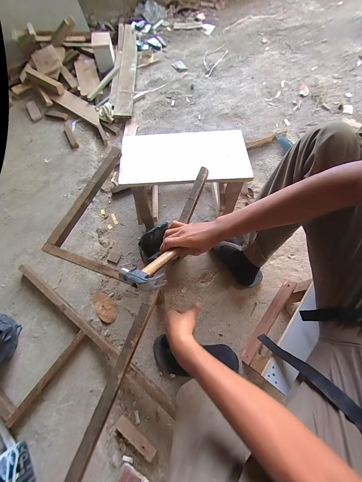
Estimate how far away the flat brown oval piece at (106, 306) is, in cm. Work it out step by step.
Edge pixels: (96, 293), (113, 322)
Real span ≈ 12.2 cm
Apparent span = √((113 - 96)² + (322 - 293)²) = 34 px
Focal length ≈ 200 px
Distance from the camera = focal length · real span / apparent span = 200 · 12.2 / 34 = 71.8 cm
